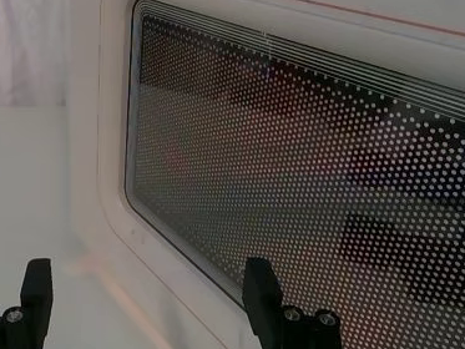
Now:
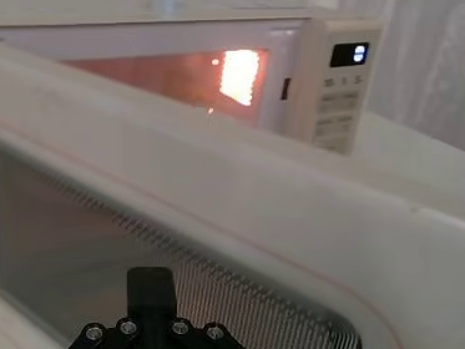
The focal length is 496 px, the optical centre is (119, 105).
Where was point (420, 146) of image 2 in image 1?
out of view
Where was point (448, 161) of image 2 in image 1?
out of view
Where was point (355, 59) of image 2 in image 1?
out of view
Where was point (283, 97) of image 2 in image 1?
out of view
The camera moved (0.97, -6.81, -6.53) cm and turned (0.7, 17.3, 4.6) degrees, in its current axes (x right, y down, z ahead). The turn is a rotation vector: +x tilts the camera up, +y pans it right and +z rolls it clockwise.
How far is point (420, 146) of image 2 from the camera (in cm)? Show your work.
Match in image 1: out of view, so can't triangulate
Depth by eye ≈ 82.7 cm
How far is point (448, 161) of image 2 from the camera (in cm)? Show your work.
Match in image 1: out of view, so can't triangulate
Depth by eye ≈ 77.7 cm
